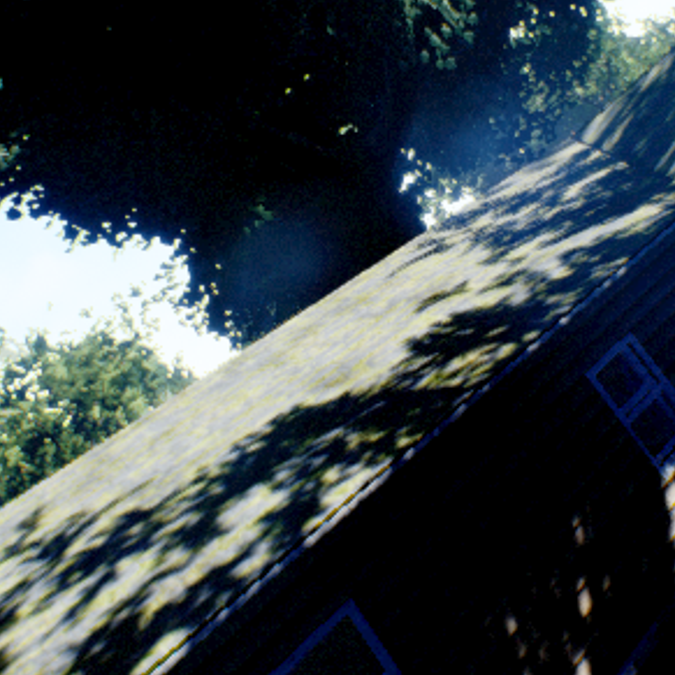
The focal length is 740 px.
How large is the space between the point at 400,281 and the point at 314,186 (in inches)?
574

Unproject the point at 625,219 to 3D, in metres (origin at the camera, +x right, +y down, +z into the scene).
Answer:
(3.95, -1.64, 9.80)

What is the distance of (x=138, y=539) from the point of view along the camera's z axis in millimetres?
8240

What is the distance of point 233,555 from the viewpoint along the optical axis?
6.86 metres

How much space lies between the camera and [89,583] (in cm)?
786

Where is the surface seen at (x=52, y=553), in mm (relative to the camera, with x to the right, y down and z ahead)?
(-3177, 2323, 9125)

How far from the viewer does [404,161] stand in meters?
30.0

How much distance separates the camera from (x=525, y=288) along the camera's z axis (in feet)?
30.4

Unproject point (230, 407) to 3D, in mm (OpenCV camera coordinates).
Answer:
(-1465, 885, 10871)

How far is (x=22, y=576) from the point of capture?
8933 mm

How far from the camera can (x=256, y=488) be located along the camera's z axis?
25.9ft

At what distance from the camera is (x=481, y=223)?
44.9 ft

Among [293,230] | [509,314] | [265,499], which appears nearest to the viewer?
[265,499]

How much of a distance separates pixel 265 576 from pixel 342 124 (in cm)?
2073

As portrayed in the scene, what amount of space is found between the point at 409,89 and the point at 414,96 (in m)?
0.35

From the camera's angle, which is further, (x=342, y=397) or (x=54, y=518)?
(x=54, y=518)

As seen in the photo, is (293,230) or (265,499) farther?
(293,230)

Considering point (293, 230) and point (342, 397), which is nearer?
point (342, 397)

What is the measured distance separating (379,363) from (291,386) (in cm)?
150

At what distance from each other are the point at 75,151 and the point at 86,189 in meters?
1.35

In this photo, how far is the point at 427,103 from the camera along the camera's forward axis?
24774 mm

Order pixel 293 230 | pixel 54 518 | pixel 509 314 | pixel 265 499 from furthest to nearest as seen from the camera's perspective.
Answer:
pixel 293 230, pixel 54 518, pixel 509 314, pixel 265 499

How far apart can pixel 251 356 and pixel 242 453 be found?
13.6 ft
